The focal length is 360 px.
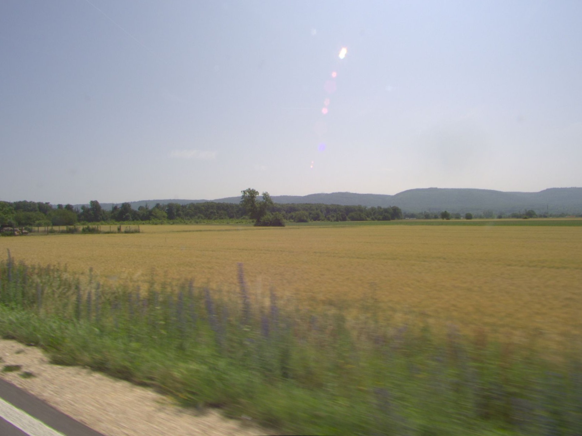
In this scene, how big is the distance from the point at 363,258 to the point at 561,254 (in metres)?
10.9

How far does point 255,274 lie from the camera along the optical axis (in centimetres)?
1383

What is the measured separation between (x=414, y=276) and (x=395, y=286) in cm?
257

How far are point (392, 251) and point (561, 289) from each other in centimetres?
1225

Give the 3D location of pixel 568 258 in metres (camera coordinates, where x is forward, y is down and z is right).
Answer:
(17.38, 1.92, 13.59)

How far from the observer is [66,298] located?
24.7 ft

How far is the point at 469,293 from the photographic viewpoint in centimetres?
1004

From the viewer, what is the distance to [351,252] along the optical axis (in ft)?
74.3

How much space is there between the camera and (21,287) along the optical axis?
7.95 meters

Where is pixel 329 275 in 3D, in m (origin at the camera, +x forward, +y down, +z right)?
(13.38, 2.08, 1.43)

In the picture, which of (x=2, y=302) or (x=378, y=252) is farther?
(x=378, y=252)

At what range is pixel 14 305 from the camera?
7022mm

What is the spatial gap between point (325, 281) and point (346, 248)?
45.0 ft

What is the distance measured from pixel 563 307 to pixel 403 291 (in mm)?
3723

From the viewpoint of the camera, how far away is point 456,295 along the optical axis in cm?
977

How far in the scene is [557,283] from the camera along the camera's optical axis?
10.9 meters

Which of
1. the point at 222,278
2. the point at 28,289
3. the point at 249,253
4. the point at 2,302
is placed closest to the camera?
the point at 2,302

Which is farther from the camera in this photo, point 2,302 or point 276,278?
point 276,278

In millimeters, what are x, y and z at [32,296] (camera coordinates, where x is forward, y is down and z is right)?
(7578, 1604, -5485)

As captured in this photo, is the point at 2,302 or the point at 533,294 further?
the point at 533,294

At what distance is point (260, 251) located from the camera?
24351 millimetres

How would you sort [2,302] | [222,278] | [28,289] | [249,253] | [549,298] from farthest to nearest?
[249,253]
[222,278]
[549,298]
[28,289]
[2,302]

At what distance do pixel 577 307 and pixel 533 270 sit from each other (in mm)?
6402
